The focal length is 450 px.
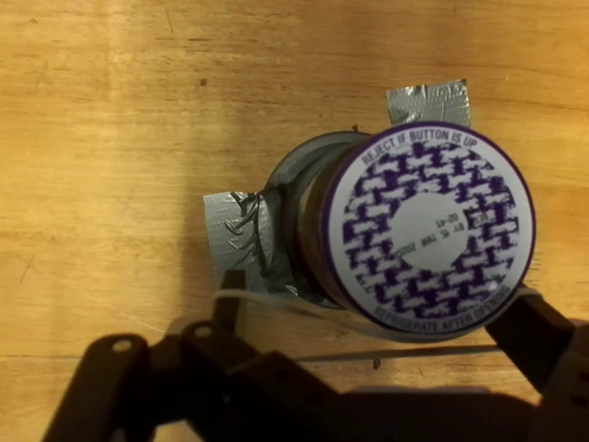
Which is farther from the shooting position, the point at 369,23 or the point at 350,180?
the point at 369,23

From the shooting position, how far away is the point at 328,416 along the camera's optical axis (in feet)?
0.262

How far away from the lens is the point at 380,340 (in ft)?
0.916

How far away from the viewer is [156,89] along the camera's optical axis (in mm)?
258

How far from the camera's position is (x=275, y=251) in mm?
267

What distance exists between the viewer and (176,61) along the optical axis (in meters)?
0.258

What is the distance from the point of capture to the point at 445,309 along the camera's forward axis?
138 mm

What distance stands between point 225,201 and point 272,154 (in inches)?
1.54

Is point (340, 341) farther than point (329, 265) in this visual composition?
Yes

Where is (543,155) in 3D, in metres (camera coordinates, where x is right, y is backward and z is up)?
(0.151, -0.280, 0.039)

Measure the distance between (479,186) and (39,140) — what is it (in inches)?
9.18

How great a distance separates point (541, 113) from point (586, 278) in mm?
105

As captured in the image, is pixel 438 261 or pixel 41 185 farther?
pixel 41 185

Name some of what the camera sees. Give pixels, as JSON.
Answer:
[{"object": "pale elastic", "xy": [254, 296]}]

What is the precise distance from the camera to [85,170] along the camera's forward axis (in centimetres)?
25.6

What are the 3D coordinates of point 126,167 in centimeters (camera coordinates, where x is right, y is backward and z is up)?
(-9.7, -25.9, 3.1)

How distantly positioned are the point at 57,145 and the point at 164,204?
0.222 ft

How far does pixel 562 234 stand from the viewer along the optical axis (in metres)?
0.283
